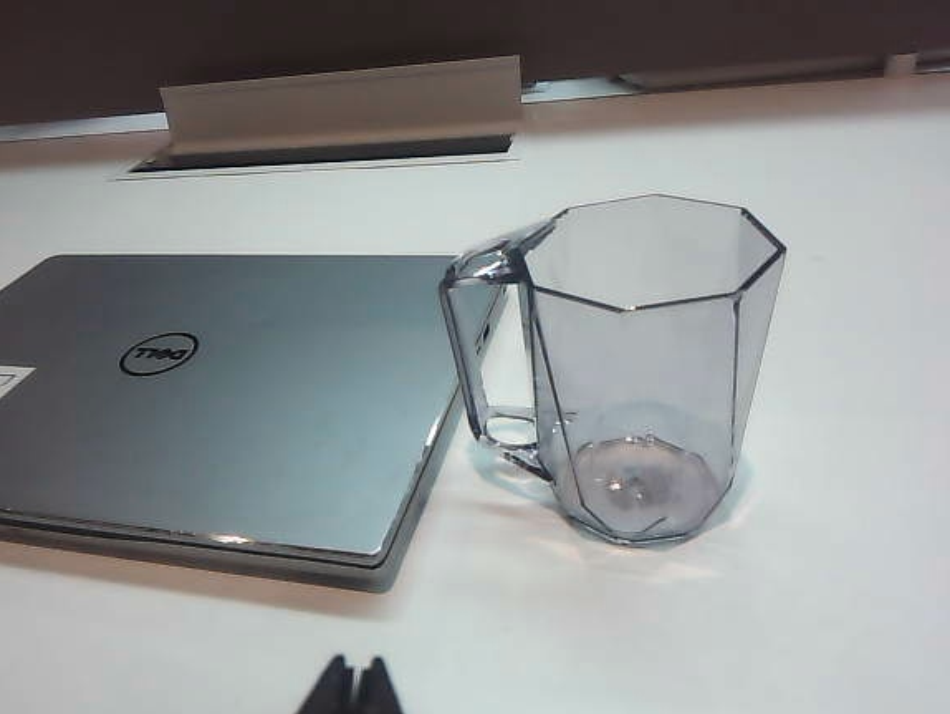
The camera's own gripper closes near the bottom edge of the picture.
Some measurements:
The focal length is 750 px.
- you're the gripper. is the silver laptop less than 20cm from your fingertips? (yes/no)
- No
